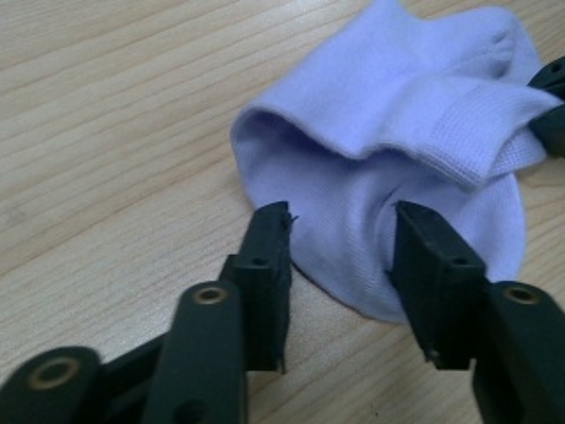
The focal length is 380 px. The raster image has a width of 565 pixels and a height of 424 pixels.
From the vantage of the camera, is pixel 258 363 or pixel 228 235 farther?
pixel 228 235

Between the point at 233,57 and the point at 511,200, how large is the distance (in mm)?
109

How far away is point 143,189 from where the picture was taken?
123mm

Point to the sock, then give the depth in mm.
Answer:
(389, 177), 100 mm

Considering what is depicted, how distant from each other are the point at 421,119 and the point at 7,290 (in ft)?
0.407

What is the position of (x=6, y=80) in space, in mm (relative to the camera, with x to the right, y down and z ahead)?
(-98, -47, 141)

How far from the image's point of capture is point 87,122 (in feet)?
0.439

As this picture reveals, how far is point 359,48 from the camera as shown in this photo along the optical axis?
0.119 meters

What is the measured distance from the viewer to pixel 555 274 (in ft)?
0.363

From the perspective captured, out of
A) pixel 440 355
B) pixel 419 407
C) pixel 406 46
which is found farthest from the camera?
pixel 406 46

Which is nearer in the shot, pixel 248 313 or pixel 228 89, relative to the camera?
pixel 248 313

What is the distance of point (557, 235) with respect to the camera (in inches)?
4.56

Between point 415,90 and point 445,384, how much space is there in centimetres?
8.2

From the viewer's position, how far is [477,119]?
0.103 m

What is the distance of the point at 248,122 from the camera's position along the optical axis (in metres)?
0.094

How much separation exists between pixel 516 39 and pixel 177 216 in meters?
0.137

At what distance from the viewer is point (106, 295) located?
0.110 m

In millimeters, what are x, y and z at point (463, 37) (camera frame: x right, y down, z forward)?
(64, -61, 130)
